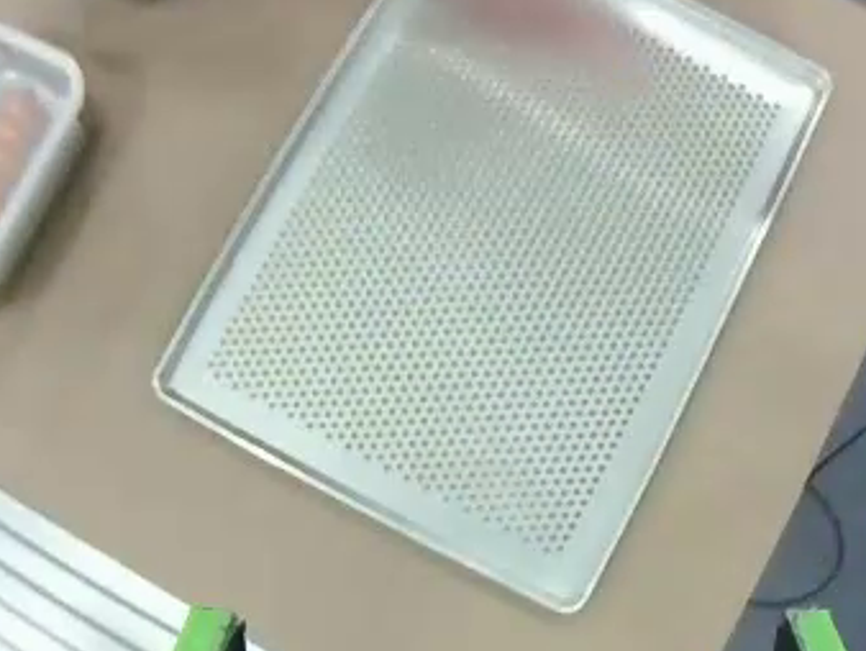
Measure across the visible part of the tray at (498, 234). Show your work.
Real span ≈ 31.0 cm
Edges: (293, 136), (710, 352)
Span in pixels = √((710 − 293)² + (352 − 136)²) = 470 px
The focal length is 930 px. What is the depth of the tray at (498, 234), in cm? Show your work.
Distance = focal length × real span / span in pixels = 930 × 31.0 / 470 = 61.3 cm
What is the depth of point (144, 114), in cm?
60.3
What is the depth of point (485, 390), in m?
0.583
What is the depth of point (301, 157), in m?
0.600
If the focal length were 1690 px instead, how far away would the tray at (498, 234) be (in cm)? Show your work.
Distance = focal length × real span / span in pixels = 1690 × 31.0 / 470 = 111.5 cm
